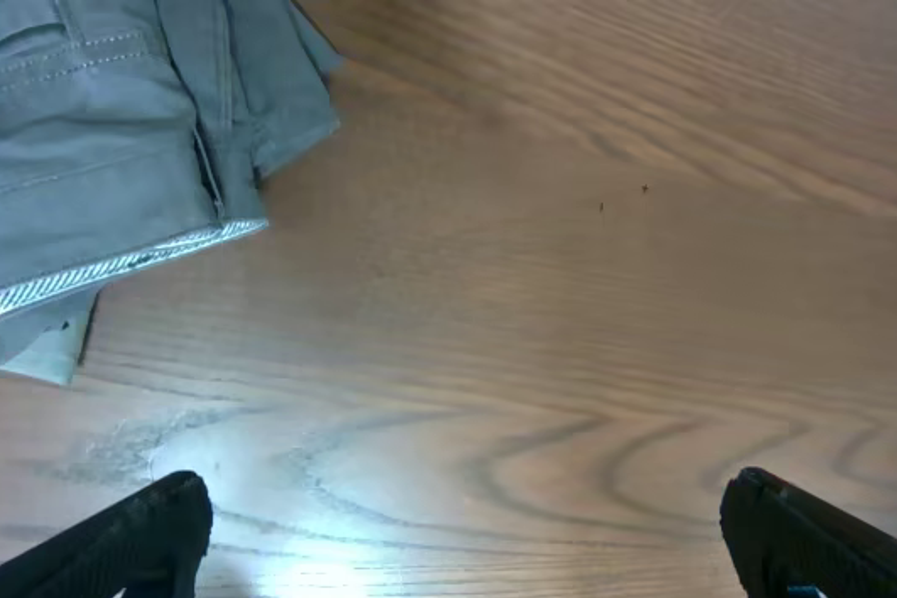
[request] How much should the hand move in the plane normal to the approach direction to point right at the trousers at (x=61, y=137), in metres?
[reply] Left 0.166 metres, then up 0.036 metres.
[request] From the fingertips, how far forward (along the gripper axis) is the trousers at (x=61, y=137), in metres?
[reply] 0.158 metres.
